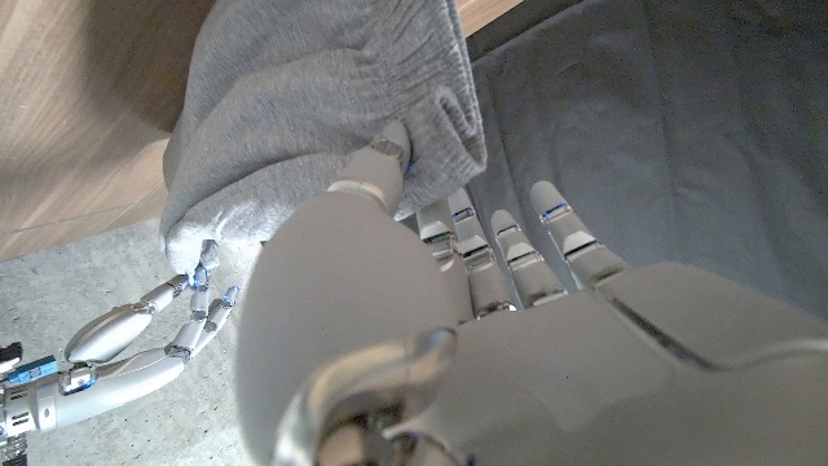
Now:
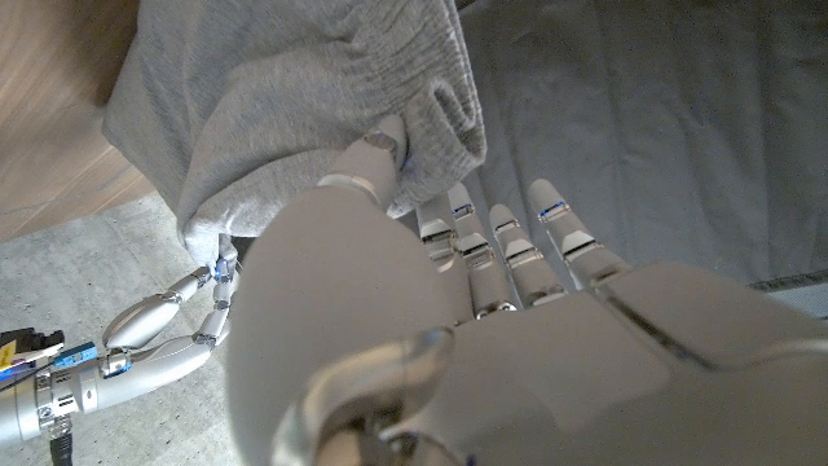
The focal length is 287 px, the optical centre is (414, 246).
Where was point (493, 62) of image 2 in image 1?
[539, 91]
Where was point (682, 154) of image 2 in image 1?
[746, 189]
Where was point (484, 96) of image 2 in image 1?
[527, 122]
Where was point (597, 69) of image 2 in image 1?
[649, 99]
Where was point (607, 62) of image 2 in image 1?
[661, 93]
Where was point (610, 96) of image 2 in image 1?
[663, 126]
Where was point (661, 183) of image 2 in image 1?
[721, 218]
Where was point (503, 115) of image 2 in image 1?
[547, 142]
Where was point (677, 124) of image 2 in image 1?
[740, 157]
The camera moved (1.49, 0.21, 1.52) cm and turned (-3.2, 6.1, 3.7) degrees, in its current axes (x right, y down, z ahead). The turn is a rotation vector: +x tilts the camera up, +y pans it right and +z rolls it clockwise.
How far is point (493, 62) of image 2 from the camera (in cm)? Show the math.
Match in image 1: (539, 91)
Lens distortion: small, but non-square pixels can throw off triangulation
Depth by eye ≈ 61.4 cm
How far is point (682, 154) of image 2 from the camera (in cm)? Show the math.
Match in image 1: (746, 189)
Lens distortion: small
Corrected for the turn = (746, 189) rotated by (3.2, -6.1, -3.7) degrees = (682, 161)
Disparity in y = 161 - 154 = 7 px, too small to triangulate
Depth by eye ≈ 60.1 cm
